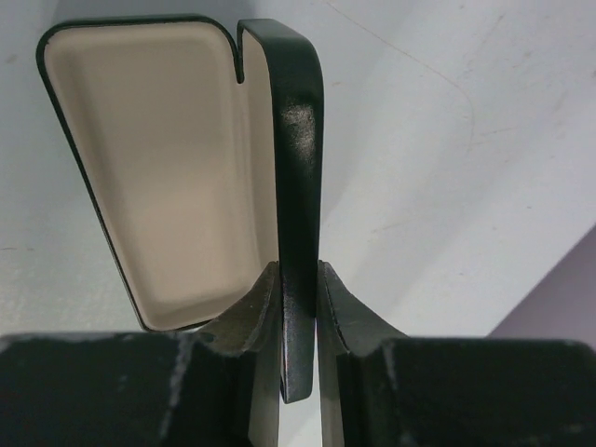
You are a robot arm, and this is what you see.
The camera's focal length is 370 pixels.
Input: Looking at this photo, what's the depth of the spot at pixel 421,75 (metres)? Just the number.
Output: 0.199
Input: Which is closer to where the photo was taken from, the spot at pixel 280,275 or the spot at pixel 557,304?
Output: spot at pixel 280,275
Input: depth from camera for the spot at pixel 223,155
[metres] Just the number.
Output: 0.181
